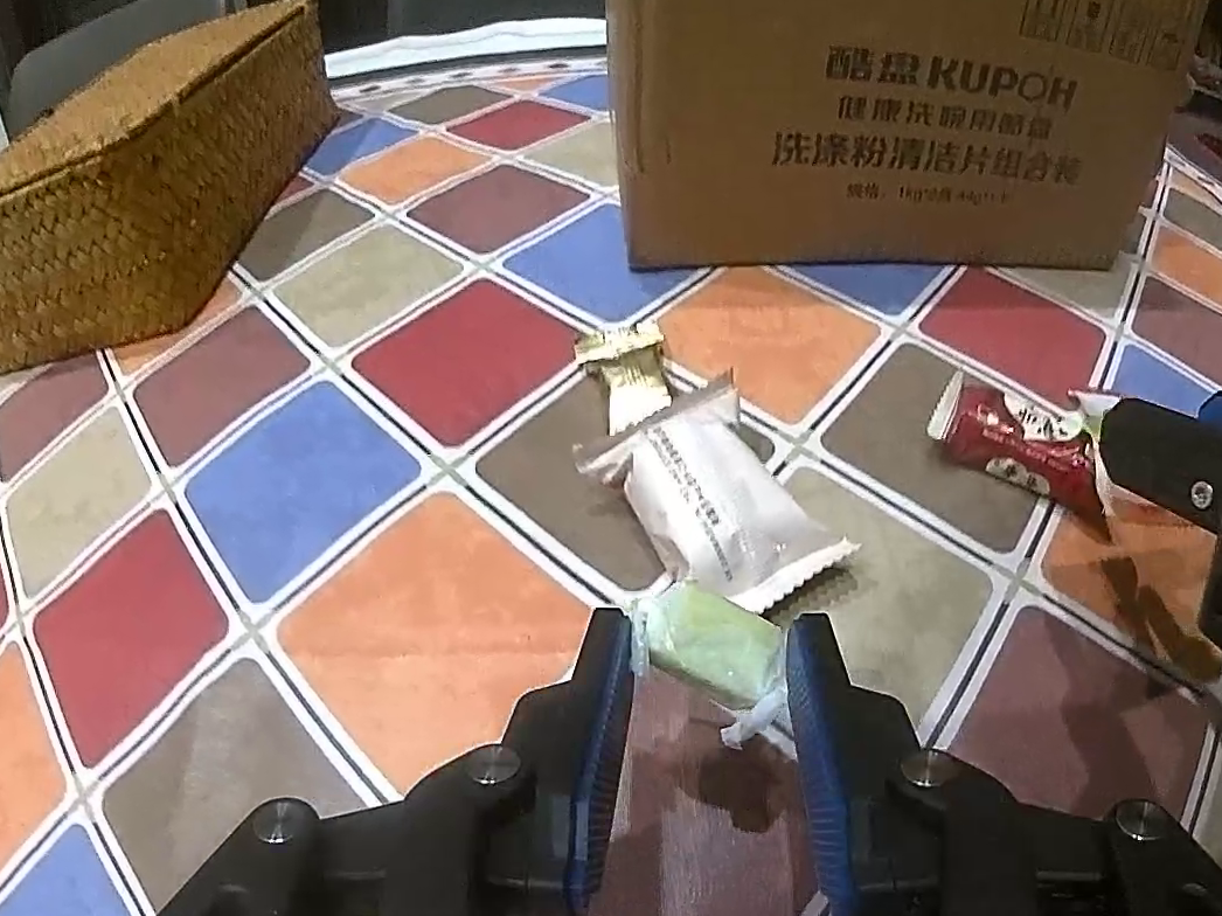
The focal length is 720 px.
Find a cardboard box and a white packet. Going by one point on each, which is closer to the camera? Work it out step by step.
Cardboard box: at (844, 70), depth ≈ 21.7 cm
White packet: at (720, 524), depth ≈ 16.8 cm
Compare the depths: 16.8 < 21.7
Answer: white packet
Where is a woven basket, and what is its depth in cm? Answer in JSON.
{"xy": [201, 144], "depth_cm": 24.3}
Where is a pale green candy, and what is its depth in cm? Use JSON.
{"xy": [701, 639], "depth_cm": 11.9}
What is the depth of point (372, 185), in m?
0.332
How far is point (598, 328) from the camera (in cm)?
25.2
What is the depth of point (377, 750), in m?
0.146
